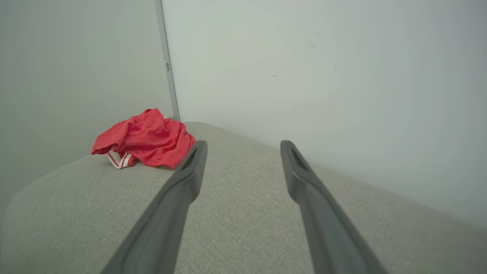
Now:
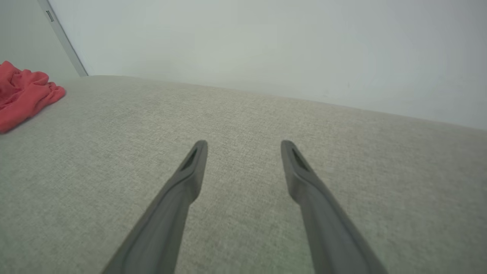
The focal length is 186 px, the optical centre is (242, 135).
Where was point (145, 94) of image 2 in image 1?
[258, 158]
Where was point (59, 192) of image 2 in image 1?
[242, 230]
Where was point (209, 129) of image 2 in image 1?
hidden
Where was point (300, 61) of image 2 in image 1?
[371, 150]
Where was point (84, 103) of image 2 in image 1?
[216, 156]
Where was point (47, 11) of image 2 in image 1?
[167, 63]
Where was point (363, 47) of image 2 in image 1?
[427, 153]
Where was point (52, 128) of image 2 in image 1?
[206, 174]
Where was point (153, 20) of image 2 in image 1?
[253, 92]
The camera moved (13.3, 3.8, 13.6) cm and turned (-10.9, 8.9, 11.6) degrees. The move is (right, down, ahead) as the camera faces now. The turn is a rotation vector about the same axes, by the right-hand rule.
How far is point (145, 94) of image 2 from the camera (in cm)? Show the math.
In image 1: (258, 158)
Lens distortion: small
Corrected for the turn = (258, 158) rotated by (10.9, -8.9, -11.6) degrees = (230, 122)
Shift in x = 230 - 145 = 85 px
Pixels from centre = 230 - 242 = -12 px
Depth = (focal length * move right - pixels from centre * move ahead) / shift = (186 * 13.3 - (-12) * 13.6) / 85 = (2473.8 - (-163.2)) / 85 = 2637 / 85 = 31.0 cm
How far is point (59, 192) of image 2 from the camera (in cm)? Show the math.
In image 1: (242, 230)
Lens distortion: too large to triangulate
Estimated depth: about 14.9 cm
